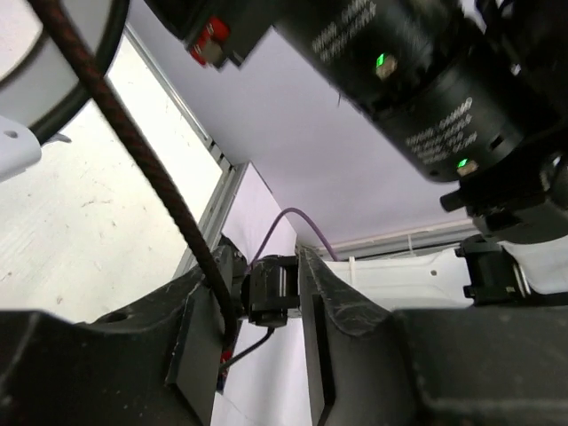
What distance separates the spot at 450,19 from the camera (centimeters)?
Estimated at 12.6 cm.
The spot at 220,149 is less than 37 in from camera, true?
Yes
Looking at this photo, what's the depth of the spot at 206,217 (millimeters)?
Roughly 570 mm from the viewpoint.
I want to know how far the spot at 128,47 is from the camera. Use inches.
That's 18.6 in.
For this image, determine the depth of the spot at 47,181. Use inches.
The depth is 13.2 in.
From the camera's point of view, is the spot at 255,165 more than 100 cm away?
No
